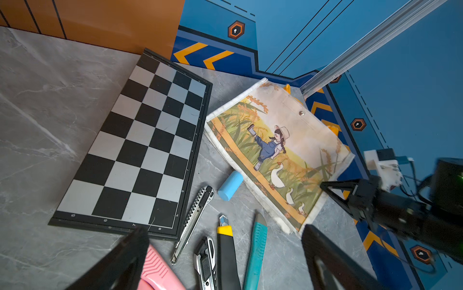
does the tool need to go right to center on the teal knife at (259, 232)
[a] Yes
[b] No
a
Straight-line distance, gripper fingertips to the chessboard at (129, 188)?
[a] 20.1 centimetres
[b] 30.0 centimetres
a
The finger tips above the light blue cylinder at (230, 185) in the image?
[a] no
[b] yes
a
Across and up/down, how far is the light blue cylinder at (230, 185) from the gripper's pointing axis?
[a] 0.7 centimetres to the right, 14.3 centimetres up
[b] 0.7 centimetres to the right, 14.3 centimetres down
b
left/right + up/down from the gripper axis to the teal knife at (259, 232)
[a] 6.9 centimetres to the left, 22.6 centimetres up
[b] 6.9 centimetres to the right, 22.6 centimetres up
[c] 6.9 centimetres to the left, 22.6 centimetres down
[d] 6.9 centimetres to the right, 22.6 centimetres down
d
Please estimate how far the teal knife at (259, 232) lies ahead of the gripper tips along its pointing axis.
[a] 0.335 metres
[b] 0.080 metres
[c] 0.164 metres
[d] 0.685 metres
c
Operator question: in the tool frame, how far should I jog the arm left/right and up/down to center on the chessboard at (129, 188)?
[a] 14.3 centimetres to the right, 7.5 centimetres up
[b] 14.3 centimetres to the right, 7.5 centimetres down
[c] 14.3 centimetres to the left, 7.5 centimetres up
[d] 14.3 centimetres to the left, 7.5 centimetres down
d
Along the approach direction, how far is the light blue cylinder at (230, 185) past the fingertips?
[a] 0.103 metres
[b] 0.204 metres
b
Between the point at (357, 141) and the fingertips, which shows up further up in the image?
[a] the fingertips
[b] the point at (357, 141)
b
